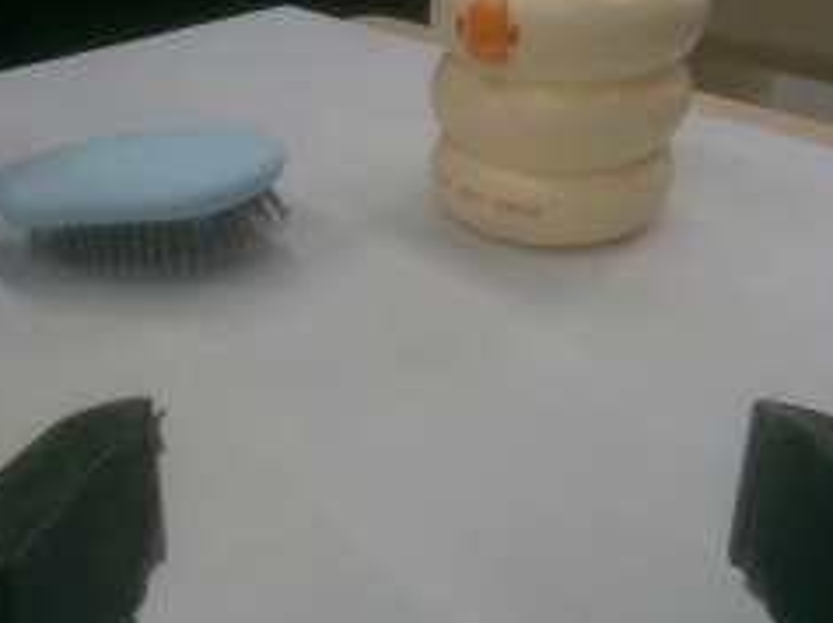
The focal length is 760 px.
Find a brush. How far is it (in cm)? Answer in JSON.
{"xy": [138, 176], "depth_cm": 28.4}
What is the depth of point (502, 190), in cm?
29.5
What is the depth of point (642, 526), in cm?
20.1
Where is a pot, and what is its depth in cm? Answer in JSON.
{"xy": [561, 103], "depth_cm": 27.1}
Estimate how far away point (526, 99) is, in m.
0.272
